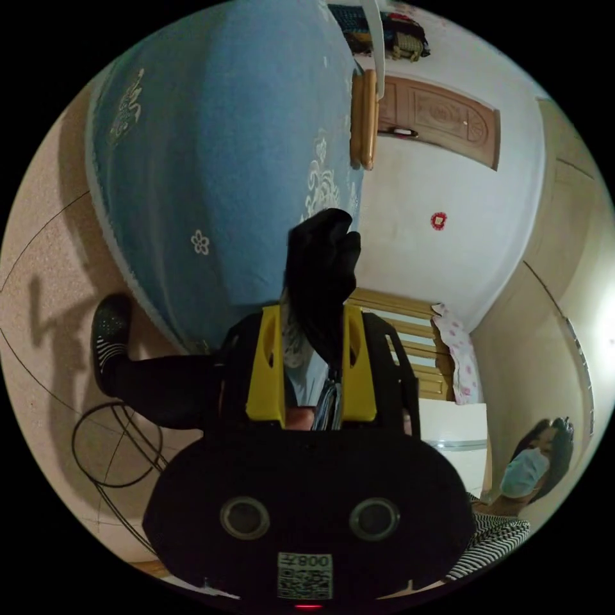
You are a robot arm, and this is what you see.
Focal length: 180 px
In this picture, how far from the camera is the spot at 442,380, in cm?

230.9

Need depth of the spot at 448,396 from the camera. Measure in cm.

211.7

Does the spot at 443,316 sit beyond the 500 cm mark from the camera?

no

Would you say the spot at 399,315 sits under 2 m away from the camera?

no

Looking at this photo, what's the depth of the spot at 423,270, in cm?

293.4

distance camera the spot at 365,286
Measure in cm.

374.3

